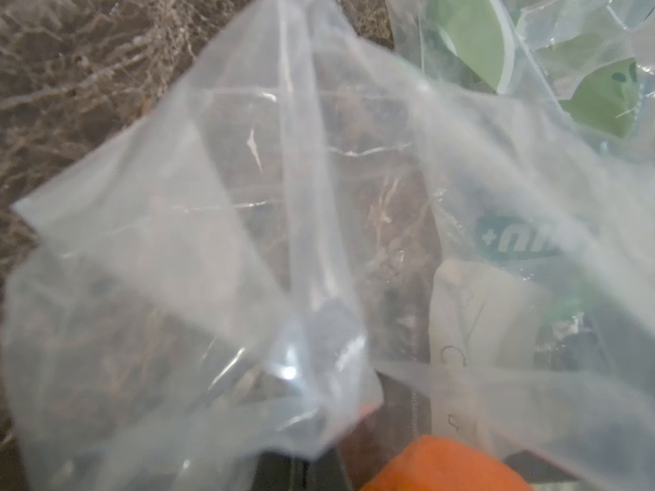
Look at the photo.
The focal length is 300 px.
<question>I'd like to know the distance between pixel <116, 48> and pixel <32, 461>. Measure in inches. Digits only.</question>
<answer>4.3</answer>
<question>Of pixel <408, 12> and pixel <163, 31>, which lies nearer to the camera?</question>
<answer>pixel <163, 31></answer>
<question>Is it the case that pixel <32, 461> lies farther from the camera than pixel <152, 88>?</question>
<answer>No.</answer>
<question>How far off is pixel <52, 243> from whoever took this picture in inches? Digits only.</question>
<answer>2.9</answer>
